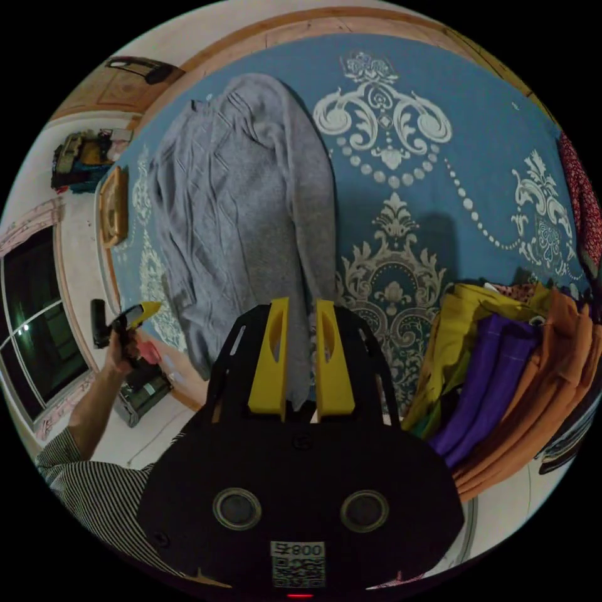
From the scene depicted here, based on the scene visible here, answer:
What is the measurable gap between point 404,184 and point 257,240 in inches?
13.64

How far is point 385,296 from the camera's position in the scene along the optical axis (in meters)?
0.355

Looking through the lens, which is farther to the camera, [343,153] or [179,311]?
[179,311]

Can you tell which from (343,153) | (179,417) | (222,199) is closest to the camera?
(343,153)

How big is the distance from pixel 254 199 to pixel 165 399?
4574 millimetres

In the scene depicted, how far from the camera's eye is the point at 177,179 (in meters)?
0.409

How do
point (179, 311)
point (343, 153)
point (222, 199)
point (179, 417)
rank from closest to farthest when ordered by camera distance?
point (343, 153) → point (222, 199) → point (179, 311) → point (179, 417)

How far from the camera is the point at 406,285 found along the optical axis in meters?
0.328

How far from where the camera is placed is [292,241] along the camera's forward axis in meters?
0.376

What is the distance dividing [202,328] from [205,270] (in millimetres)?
240

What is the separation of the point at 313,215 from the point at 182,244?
0.448 meters

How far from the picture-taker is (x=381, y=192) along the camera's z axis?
0.933 feet

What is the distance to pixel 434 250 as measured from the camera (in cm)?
28.1

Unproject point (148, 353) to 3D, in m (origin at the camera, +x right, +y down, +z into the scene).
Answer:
(-2.847, 0.905, 2.529)

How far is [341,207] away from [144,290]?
43.91 inches

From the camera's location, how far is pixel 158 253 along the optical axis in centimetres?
61.8

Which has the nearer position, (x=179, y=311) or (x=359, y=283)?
(x=359, y=283)

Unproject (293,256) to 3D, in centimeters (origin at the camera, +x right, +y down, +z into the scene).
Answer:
(-1.5, -11.1, 39.1)

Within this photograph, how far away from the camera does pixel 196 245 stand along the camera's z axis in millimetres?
475

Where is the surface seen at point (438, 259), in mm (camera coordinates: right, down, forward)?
(279, -94, 284)

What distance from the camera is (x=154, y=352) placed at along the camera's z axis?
2.658 meters

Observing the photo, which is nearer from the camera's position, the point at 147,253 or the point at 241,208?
the point at 241,208

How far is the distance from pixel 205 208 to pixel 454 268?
637mm
